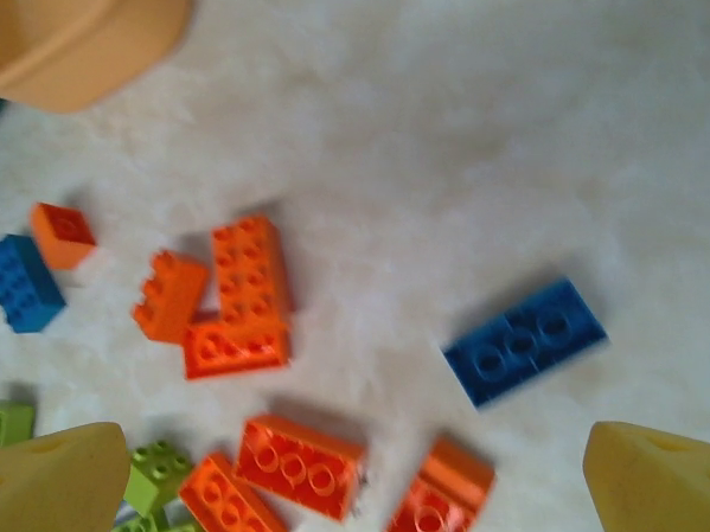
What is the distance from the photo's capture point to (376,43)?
26.3cm

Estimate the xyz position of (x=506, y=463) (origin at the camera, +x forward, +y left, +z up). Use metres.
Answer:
(0.221, -0.073, -0.095)

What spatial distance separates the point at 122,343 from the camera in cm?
30.2

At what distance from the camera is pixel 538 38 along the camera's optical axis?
0.235 meters

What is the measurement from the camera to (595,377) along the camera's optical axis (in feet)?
0.697

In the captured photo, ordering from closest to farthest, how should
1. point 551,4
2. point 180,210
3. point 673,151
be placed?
point 673,151
point 551,4
point 180,210

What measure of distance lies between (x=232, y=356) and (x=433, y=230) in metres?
0.131

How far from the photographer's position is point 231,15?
297 millimetres

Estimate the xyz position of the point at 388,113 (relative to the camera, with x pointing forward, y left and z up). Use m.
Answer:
(0.257, -0.018, 0.084)

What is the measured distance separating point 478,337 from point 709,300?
0.328ft

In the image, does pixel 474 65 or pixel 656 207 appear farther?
pixel 474 65

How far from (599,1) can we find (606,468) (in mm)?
230

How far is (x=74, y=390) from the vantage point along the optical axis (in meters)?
0.312

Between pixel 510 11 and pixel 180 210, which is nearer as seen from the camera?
pixel 510 11

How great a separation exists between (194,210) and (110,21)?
0.112 meters

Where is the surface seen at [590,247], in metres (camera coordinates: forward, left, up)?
(0.218, -0.111, 0.009)

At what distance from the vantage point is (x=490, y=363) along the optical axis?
211 mm

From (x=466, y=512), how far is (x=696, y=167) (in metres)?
0.185

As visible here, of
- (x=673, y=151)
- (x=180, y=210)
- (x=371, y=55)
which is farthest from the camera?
(x=180, y=210)

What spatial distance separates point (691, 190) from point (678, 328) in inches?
2.45

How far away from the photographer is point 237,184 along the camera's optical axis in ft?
0.933

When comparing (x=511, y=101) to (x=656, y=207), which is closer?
(x=656, y=207)

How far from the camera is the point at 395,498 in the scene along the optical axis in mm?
237
